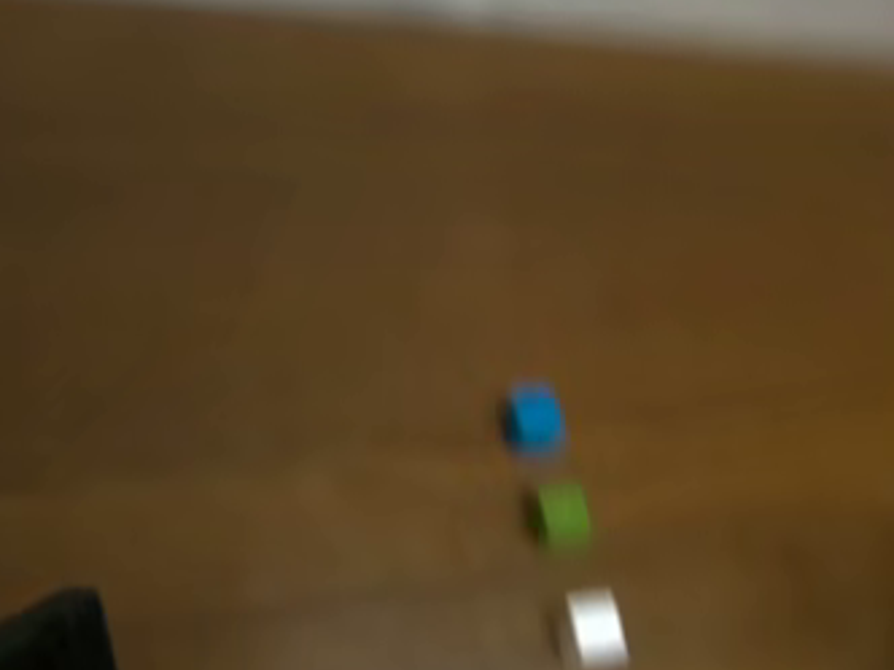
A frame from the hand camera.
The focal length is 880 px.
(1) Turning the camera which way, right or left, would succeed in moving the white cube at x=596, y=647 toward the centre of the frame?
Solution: Right
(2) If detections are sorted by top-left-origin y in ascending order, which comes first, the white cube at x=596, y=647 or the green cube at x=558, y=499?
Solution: The green cube
